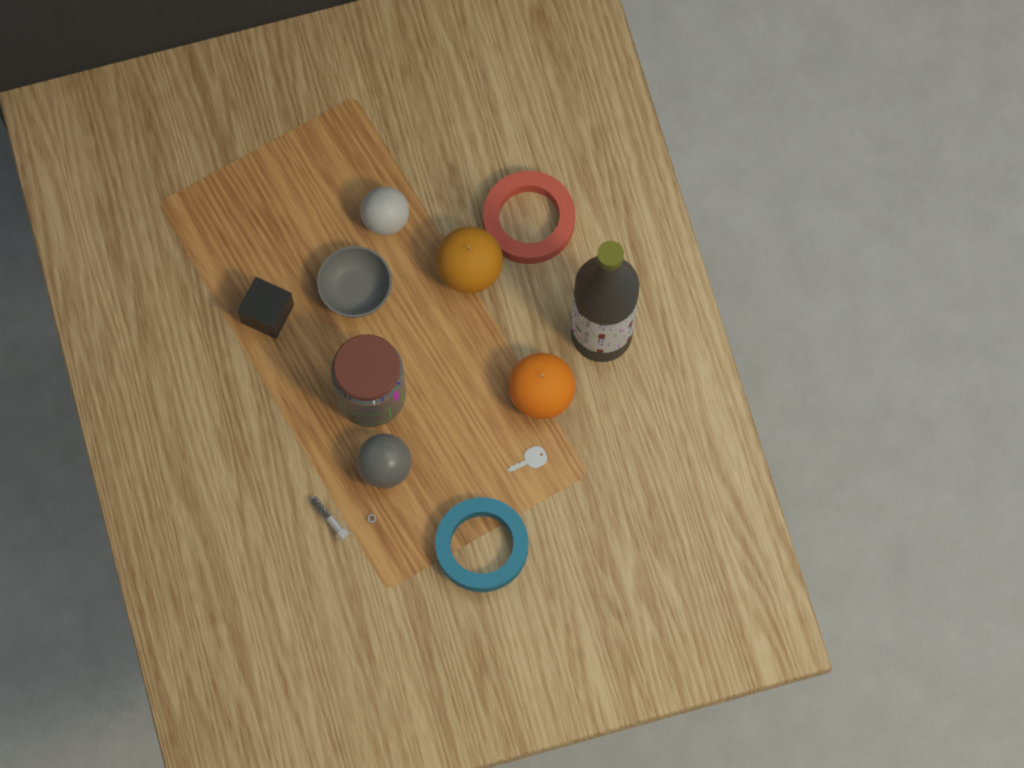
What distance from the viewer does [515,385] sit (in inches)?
135.16

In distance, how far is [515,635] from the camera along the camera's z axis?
11.185 feet

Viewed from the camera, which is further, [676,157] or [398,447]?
[676,157]

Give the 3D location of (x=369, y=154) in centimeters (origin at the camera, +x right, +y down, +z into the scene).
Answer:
(-17.9, -28.8, 358.1)

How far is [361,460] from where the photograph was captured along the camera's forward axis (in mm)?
3414

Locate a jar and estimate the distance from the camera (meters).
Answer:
(368,380), 3.370 meters

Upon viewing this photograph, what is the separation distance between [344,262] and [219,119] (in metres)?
0.253

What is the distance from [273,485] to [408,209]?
1.247ft

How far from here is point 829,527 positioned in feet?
14.365

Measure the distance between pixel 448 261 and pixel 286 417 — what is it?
0.275 meters

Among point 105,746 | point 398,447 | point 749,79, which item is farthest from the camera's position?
point 749,79

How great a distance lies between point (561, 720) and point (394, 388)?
440mm

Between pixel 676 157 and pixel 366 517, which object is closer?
pixel 366 517

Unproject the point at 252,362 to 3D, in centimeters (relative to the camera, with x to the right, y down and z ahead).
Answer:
(-31.9, -2.6, 350.3)

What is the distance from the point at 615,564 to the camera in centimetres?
343.4

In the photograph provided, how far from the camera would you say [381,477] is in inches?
134.12

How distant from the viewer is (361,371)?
337.3 cm

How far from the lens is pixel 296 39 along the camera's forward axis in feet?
11.894

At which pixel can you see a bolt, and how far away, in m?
(331,520), 3.435 m
